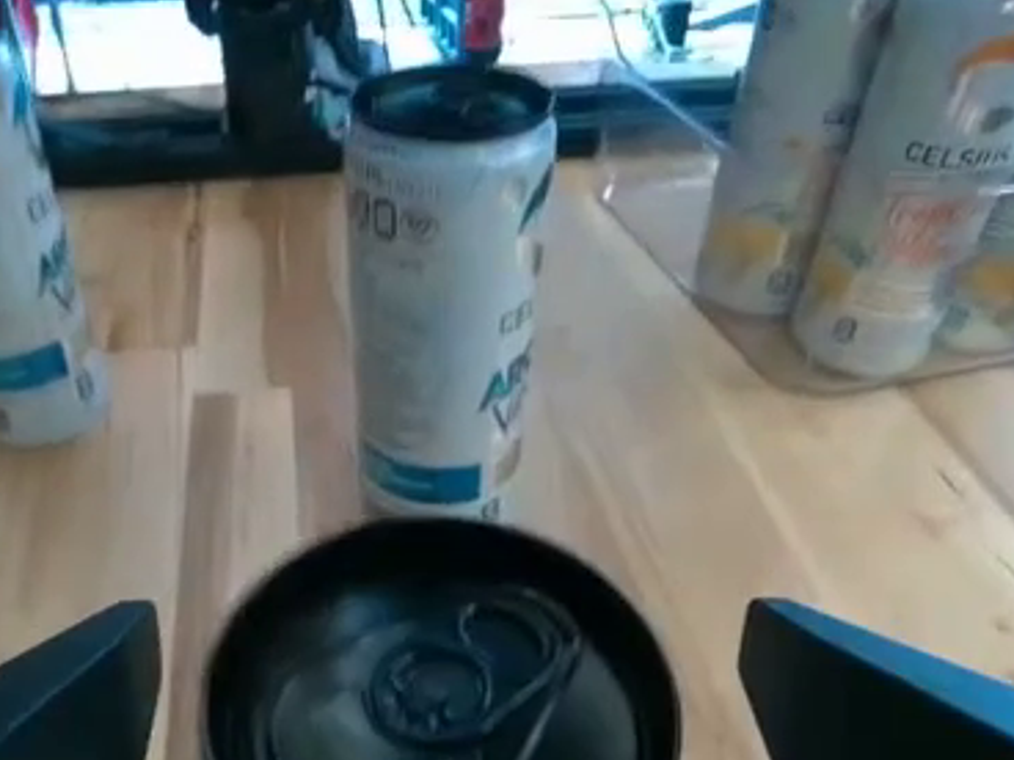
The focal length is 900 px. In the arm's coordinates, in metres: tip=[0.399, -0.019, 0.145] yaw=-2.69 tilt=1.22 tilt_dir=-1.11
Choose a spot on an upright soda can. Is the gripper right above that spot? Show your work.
Upright soda can: pixel (439, 709)
Where the gripper would land: (463, 633)
Gap right in the image ≈ -0.004 m
Gap up in the image ≈ -0.013 m
Image right, in the arm's axes = (cos(yaw), sin(yaw)) = (cos(-2.69), sin(-2.69)) = (-0.900, -0.436)
Image up, in the arm's axes = (-sin(yaw), cos(yaw)) = (0.436, -0.900)
Move = gap right × image right + gap up × image up = -0.004 × (-0.900, -0.436) + (-0.013) × (0.436, -0.900) = (-0.002, 0.013) m
New position = tip + move = (0.399, -0.019) + (-0.002, 0.013) = (0.397, -0.006) m
Length of the move = √((-0.002)² + 0.013²) = 0.013 m
Lined up (within 0.02 m)? 0.013 < 0.02, so yes
